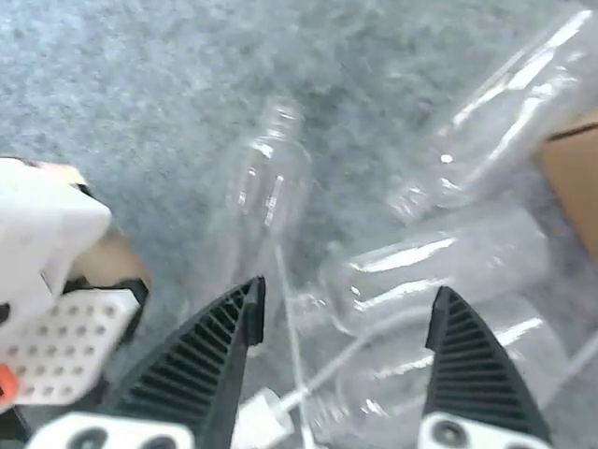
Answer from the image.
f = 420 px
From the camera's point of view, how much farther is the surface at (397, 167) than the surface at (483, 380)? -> My estimate is 12.2 centimetres.
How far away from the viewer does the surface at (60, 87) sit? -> About 21.8 centimetres.
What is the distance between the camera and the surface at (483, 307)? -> It's 21.5 centimetres away.
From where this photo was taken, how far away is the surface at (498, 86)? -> It's about 21.4 centimetres away.
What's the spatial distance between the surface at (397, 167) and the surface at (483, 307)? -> They're about 8.3 centimetres apart.
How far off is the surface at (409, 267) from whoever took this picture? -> Roughly 21.5 centimetres.
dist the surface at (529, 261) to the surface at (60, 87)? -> Estimated: 25.6 centimetres.
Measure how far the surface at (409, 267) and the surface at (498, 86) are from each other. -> It's about 10.2 centimetres.
